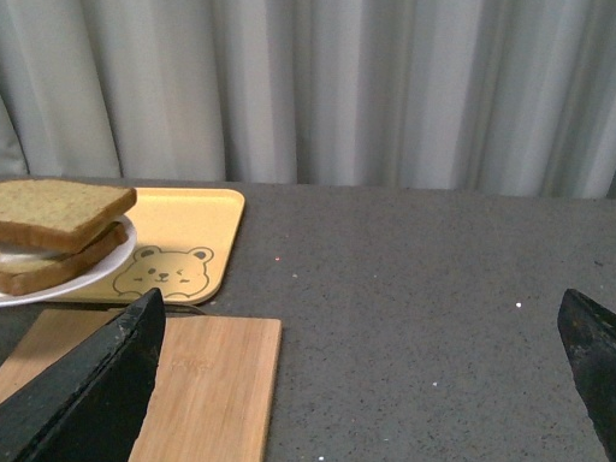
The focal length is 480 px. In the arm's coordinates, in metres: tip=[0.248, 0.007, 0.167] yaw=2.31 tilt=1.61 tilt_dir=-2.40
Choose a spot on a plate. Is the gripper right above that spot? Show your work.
Plate: pixel (108, 258)
Where the gripper would land: below the picture
Error right in the picture ≈ -0.203 m
Error up in the picture ≈ 0.282 m
Picture right, in the arm's axes = (cos(yaw), sin(yaw)) = (cos(2.31), sin(2.31)) = (-0.674, 0.739)
Picture up, in the arm's axes = (-sin(yaw), cos(yaw)) = (-0.739, -0.674)
Move = error right × picture right + error up × picture up = -0.203 × (-0.674, 0.739) + 0.282 × (-0.739, -0.674) = (-0.072, -0.340) m
New position = tip + move = (0.248, 0.007) + (-0.072, -0.340) = (0.176, -0.333) m
Length of the move = √((-0.072)² + (-0.340)²) = 0.348 m
Lined up (within 0.02 m)? 0.348 ≥ 0.02, so no
